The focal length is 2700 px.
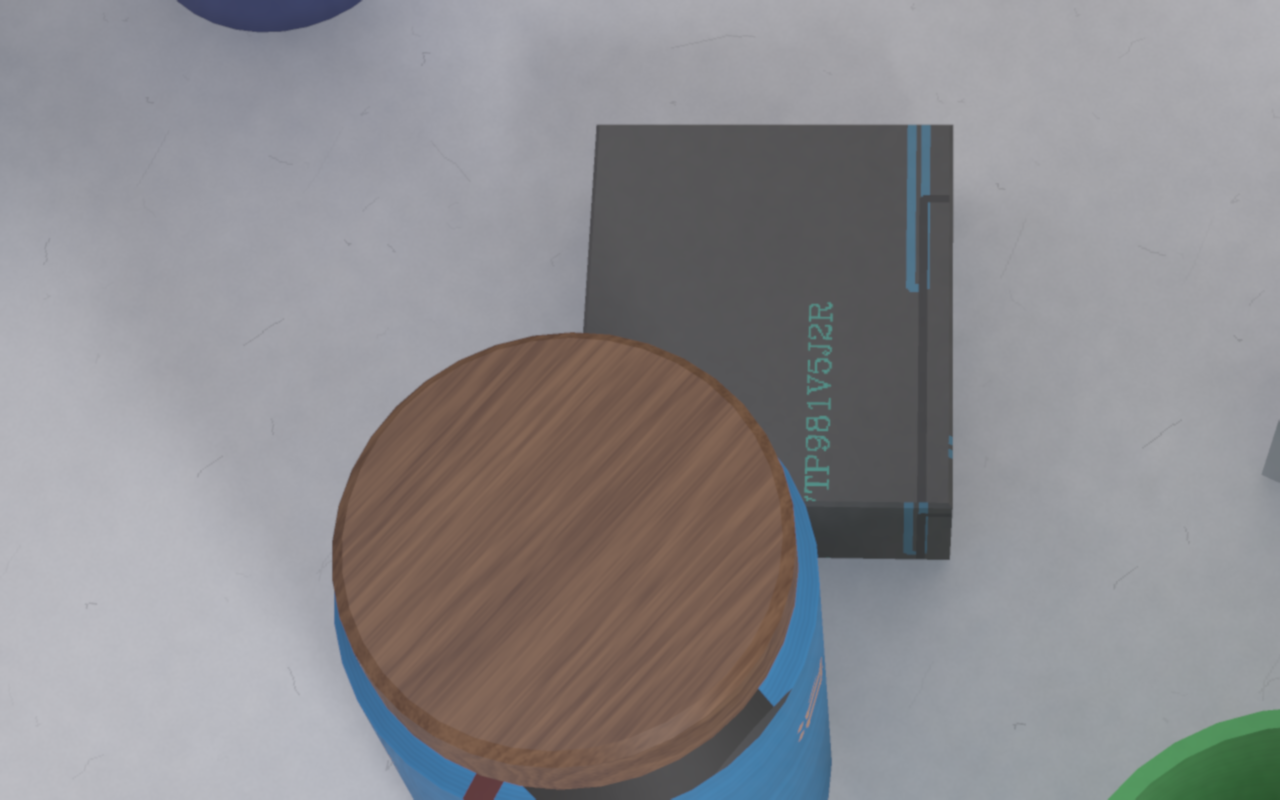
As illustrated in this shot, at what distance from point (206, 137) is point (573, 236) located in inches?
3.36

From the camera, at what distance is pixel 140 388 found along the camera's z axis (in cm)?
56.3

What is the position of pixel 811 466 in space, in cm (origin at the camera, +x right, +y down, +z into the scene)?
(3.3, 1.3, 51.2)

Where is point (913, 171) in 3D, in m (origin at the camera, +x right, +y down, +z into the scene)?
(0.054, -0.045, 0.536)

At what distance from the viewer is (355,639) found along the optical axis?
40.6 centimetres

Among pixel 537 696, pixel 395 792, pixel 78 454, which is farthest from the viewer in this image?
pixel 78 454

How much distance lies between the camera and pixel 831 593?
1.742 ft

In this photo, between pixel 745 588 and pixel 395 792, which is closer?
pixel 745 588

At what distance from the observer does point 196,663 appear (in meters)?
0.536

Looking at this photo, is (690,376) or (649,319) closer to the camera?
(690,376)

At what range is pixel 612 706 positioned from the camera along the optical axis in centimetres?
39.7

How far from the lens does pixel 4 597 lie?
546mm

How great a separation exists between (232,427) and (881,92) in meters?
0.155

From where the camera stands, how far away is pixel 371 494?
0.415 m

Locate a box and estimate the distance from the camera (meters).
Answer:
(799, 302), 0.526 meters

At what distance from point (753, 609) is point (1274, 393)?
0.180 meters

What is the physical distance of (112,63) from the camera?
0.597 meters

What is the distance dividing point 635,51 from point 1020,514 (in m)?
0.135
